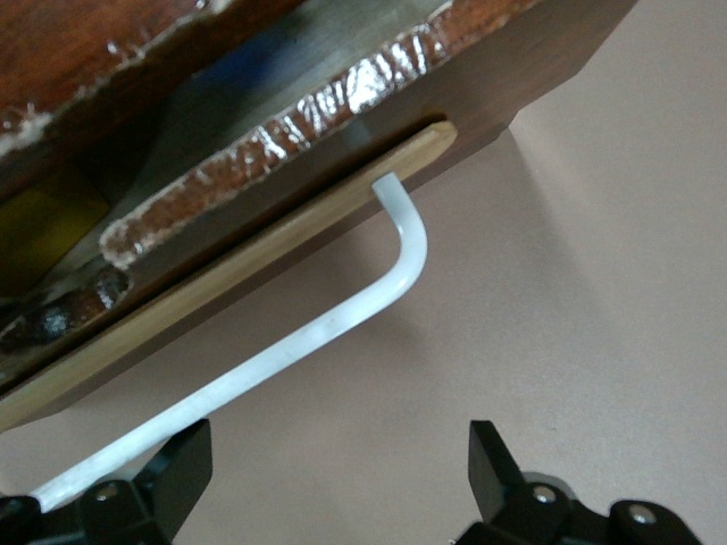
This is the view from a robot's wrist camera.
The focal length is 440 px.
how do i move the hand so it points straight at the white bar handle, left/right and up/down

right: 13 mm, up: 60 mm

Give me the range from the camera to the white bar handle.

roughly 123 mm

